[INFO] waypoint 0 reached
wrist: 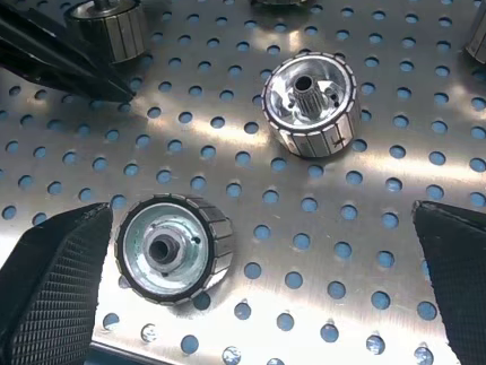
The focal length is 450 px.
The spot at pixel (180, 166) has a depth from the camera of 198 millimetres.
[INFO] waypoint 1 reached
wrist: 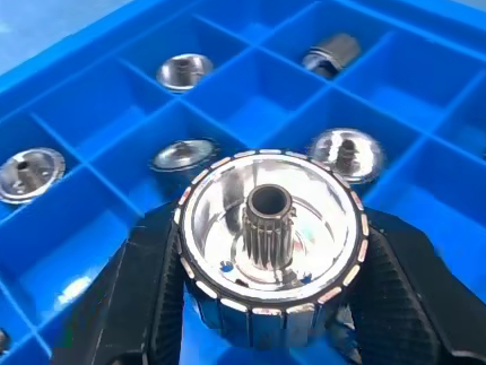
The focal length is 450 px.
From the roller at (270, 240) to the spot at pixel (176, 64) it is 172 millimetres.
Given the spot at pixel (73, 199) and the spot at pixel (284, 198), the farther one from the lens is the spot at pixel (73, 199).
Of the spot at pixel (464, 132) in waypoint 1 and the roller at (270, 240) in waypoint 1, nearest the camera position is the roller at (270, 240) in waypoint 1.
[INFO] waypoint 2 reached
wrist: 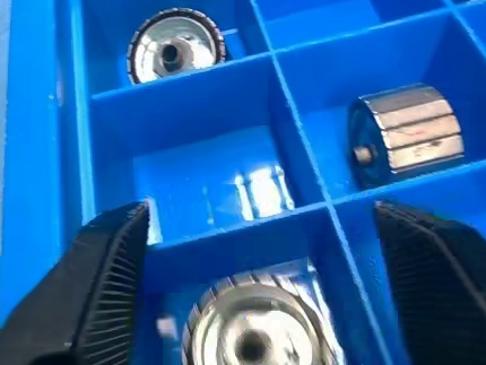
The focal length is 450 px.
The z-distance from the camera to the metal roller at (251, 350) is 109 millimetres.
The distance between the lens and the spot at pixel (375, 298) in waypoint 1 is 80 millimetres.
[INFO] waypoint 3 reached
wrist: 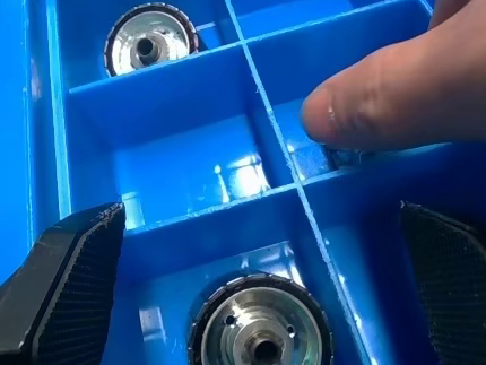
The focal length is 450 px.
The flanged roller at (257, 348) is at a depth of 108 millimetres.
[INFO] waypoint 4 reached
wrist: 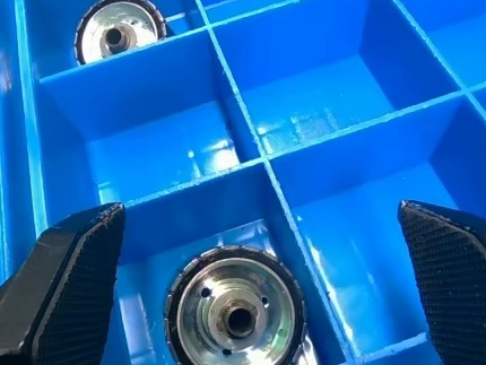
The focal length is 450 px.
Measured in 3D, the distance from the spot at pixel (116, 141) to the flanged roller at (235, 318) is 80 millimetres.
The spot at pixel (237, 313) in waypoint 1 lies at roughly 77 millimetres from the camera.
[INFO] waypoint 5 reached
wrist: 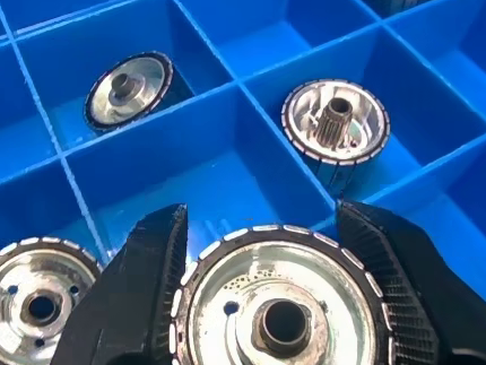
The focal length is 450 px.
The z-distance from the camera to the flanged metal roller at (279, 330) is 71 millimetres.
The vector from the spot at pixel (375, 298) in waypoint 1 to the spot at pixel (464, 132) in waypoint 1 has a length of 162 millimetres.
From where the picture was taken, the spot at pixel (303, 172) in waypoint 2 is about 126 millimetres away.
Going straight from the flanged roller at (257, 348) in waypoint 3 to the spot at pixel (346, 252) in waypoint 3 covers 45 millimetres.
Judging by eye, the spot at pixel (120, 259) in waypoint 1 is 74 millimetres from the camera.
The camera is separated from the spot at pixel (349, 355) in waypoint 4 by 94 millimetres.
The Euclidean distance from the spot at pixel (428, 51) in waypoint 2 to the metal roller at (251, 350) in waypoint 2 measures 107 millimetres.
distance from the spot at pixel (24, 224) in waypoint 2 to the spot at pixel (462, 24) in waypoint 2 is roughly 131 millimetres
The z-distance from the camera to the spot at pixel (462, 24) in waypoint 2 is 132 millimetres.
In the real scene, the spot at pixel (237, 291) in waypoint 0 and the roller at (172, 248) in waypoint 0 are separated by 35 millimetres, point to point.
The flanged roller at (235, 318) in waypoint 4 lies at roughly 113 millimetres from the camera.
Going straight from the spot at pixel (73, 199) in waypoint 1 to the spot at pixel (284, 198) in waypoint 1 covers 131 millimetres.
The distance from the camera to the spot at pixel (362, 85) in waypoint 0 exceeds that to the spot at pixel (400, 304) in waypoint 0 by 48 millimetres.
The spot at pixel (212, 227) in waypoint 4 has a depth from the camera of 134 millimetres.
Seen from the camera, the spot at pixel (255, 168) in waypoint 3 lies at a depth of 153 millimetres.
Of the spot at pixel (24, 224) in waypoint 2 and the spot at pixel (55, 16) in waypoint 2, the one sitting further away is the spot at pixel (55, 16) in waypoint 2.
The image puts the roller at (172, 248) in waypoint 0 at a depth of 151 millimetres.
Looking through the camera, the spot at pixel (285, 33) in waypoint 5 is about 198 millimetres away.
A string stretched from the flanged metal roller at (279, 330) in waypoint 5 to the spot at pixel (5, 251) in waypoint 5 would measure 79 millimetres.
